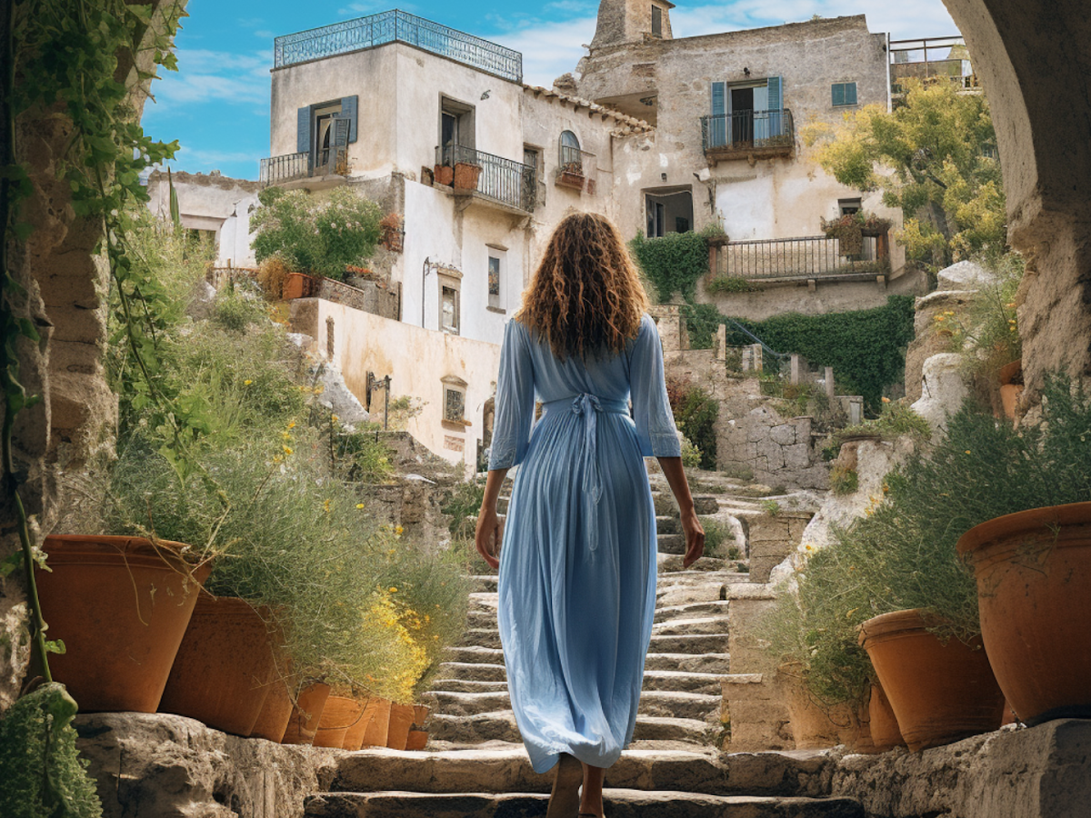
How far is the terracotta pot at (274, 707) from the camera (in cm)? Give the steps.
Edges: (284, 681), (265, 739)
Physical size ≈ 18.2 cm
Size in the image = √((284 − 265)² + (739 − 681)²) = 61 px
Focal length ≈ 1310 px
Depth = focal length × physical size ÷ size in the image = 1310 × 18.2 ÷ 61 = 390.9 cm
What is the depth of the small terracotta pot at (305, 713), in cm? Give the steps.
Edges: (317, 683), (296, 744)
Physical size ≈ 22.1 cm
Size in the image = √((317 − 296)² + (744 − 683)²) = 65 px
Depth = focal length × physical size ÷ size in the image = 1310 × 22.1 ÷ 65 = 445.4 cm
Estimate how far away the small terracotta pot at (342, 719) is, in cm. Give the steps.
Edges: (347, 697), (331, 747)
Physical size ≈ 19.9 cm
Size in the image = √((347 − 331)² + (747 − 697)²) = 52 px
Depth = focal length × physical size ÷ size in the image = 1310 × 19.9 ÷ 52 = 501.3 cm
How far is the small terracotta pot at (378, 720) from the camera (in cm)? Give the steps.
Edges: (380, 700), (375, 746)
Physical size ≈ 20.1 cm
Size in the image = √((380 − 375)² + (746 − 700)²) = 46 px
Depth = focal length × physical size ÷ size in the image = 1310 × 20.1 ÷ 46 = 572.4 cm
